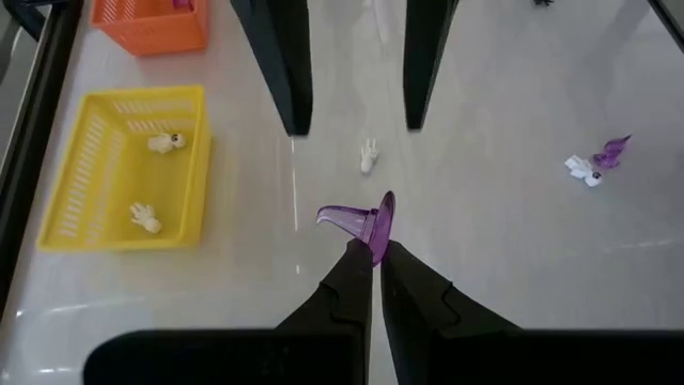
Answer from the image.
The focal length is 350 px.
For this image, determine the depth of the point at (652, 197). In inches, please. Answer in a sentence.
The camera sees the point at (652, 197) at a depth of 12.9 in.
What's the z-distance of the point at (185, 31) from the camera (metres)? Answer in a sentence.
In camera coordinates, the point at (185, 31) has a depth of 0.380 m.
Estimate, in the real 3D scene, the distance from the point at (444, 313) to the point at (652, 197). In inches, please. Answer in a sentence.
Measured in 3D, the distance from the point at (444, 313) to the point at (652, 197) is 15.1 in.
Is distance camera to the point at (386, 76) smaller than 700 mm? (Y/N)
Y
